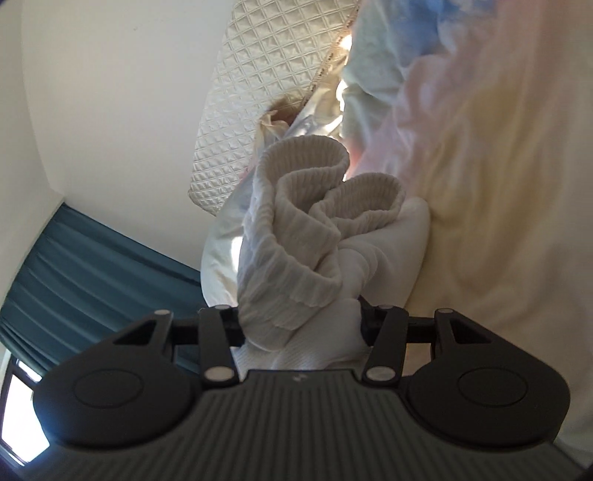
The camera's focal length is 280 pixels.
Which has the larger distance to the camera, pixel x=294, y=67 or pixel x=344, y=40?
pixel x=294, y=67

Let me know whether pixel x=301, y=277 is farther from the camera than 0.4 feet. Reply YES or NO.
NO

Which has the larger distance to the camera, pixel x=95, y=219 or pixel x=206, y=209?
pixel x=95, y=219

Tell me the distance from the camera to pixel x=102, y=269. Measure in feet.
5.8

How far does the camera sit from pixel x=155, y=280? Measure in feet.
6.4

